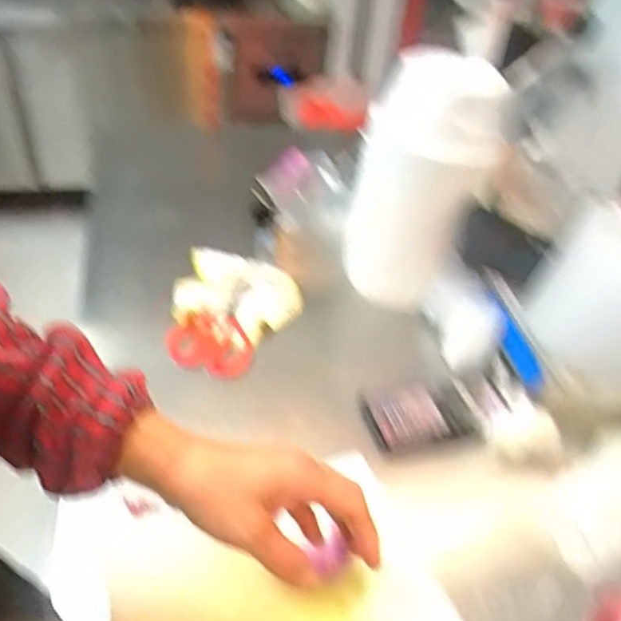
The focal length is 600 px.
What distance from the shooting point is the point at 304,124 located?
4.798 ft

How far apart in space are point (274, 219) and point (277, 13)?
1.484m

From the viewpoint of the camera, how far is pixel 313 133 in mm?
1403

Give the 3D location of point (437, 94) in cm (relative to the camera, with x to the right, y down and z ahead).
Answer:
(15.4, -26.2, 73.3)

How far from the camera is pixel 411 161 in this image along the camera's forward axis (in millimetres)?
757

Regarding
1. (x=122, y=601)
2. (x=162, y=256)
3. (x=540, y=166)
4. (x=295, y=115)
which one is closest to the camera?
(x=122, y=601)

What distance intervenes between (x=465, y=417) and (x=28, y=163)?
213.4 centimetres

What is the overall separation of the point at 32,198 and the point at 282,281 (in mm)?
1879

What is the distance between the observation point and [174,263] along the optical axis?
3.901ft

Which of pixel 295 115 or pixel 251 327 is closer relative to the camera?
pixel 251 327

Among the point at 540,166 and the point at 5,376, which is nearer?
the point at 5,376

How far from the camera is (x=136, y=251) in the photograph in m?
1.245

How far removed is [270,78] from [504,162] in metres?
1.494

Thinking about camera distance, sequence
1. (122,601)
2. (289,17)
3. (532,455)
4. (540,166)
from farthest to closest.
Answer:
(289,17) > (540,166) > (532,455) > (122,601)

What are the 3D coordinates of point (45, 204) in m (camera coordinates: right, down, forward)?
(-1.027, -0.409, 2.309)

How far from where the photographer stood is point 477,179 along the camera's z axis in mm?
700

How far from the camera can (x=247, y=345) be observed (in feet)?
2.477

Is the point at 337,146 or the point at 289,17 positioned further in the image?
the point at 289,17

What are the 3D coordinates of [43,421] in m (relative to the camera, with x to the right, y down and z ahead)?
(-0.151, 0.063, 0.335)

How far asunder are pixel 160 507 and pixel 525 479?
389 mm

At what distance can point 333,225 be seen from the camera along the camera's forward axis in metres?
0.938

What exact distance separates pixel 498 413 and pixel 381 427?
133 mm

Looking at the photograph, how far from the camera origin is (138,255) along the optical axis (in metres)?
1.231
